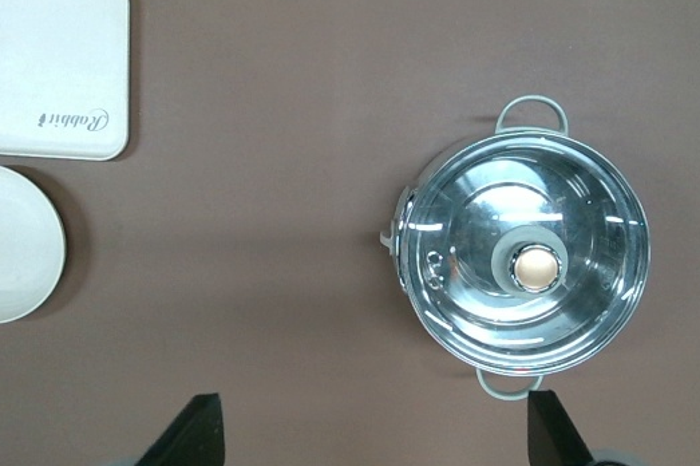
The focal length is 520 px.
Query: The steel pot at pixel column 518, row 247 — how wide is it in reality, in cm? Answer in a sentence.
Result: From the image, the width of the steel pot at pixel column 518, row 247 is estimated at 23.7 cm.
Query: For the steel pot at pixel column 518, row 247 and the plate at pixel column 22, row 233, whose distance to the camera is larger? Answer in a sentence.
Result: When the steel pot at pixel column 518, row 247 and the plate at pixel column 22, row 233 are compared by camera distance, the farther is the plate.
